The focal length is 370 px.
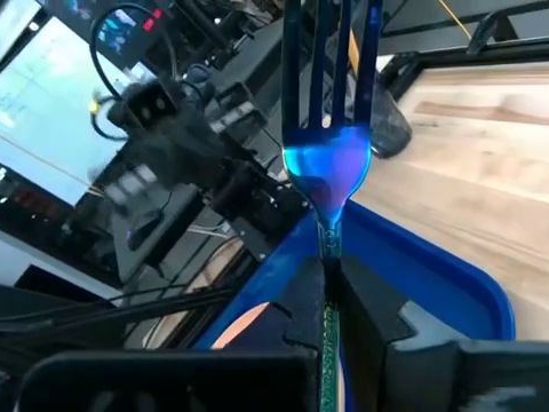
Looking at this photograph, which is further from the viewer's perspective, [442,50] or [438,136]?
[442,50]

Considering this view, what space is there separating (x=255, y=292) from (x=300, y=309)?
50.3 cm

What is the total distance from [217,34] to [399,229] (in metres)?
1.19

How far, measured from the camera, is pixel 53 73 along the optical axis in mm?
2689

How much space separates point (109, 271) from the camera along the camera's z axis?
3.42 meters

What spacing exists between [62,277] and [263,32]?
3.03 metres

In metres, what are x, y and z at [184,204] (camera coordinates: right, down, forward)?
(-0.220, -0.004, 0.930)

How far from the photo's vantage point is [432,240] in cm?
40.2

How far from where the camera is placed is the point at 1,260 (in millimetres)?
3017

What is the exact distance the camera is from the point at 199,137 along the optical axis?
39.0cm

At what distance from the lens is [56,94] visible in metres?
2.74

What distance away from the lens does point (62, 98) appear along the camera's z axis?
276.6 cm

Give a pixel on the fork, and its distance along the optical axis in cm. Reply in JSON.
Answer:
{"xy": [324, 161], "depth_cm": 10.4}

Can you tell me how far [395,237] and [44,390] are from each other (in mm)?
423

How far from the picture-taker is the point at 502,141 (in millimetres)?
412

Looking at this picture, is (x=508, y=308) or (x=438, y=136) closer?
(x=508, y=308)

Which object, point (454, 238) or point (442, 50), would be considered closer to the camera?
point (454, 238)

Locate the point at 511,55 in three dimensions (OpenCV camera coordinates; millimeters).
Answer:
(313, -198, 469)
